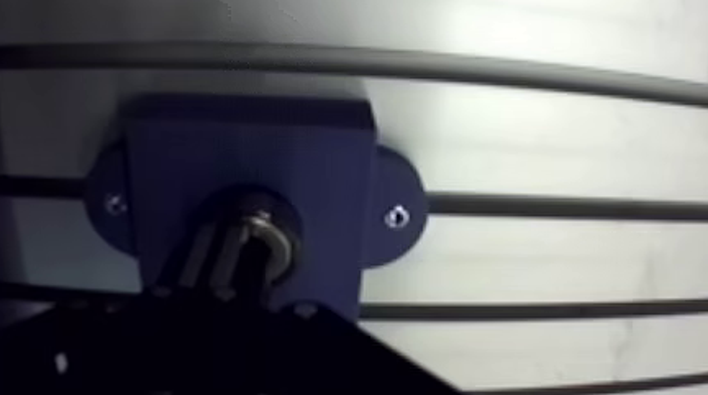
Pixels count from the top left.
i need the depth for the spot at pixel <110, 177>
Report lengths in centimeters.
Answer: Around 20.0 centimeters.
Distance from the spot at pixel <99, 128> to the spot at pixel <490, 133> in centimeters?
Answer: Around 13.4 centimeters.
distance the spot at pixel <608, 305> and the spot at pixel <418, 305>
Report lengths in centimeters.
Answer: Around 8.6 centimeters.
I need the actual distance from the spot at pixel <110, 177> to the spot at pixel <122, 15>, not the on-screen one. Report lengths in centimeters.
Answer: Around 5.4 centimeters.
